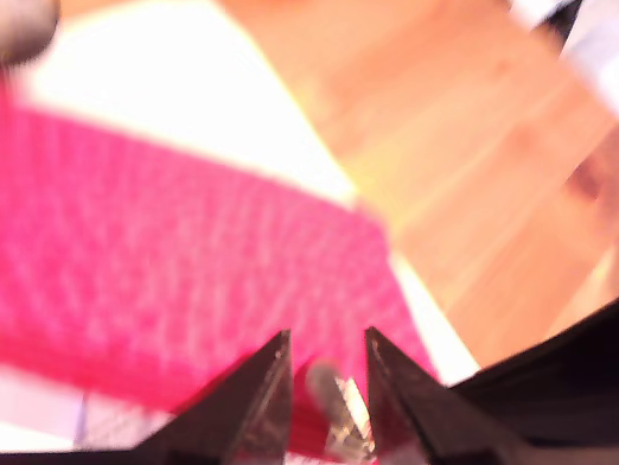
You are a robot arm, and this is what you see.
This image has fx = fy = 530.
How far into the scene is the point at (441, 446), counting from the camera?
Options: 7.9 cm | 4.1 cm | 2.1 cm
7.9 cm
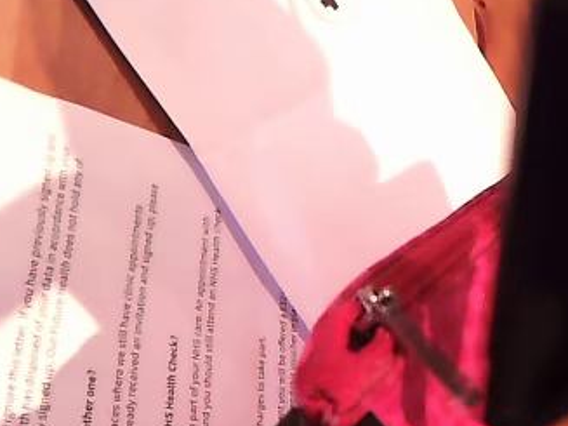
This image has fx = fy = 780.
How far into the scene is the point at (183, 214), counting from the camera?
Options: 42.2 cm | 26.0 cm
26.0 cm
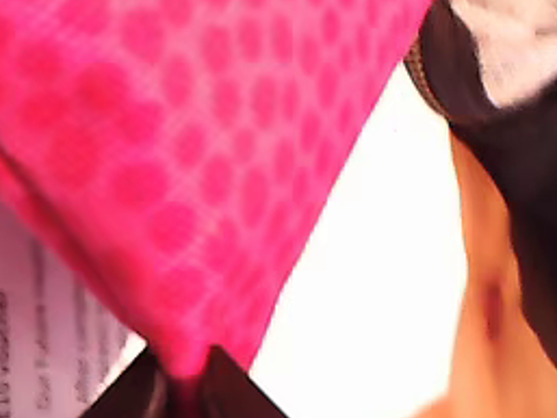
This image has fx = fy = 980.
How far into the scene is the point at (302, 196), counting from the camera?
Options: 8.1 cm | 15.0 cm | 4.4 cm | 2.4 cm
15.0 cm
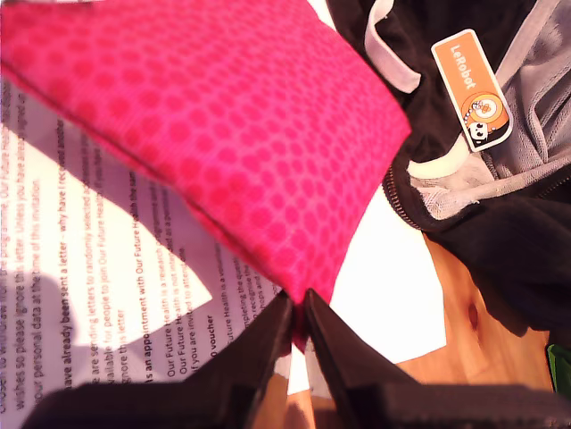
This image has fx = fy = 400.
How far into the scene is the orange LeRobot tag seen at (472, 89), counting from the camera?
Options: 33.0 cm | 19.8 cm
33.0 cm
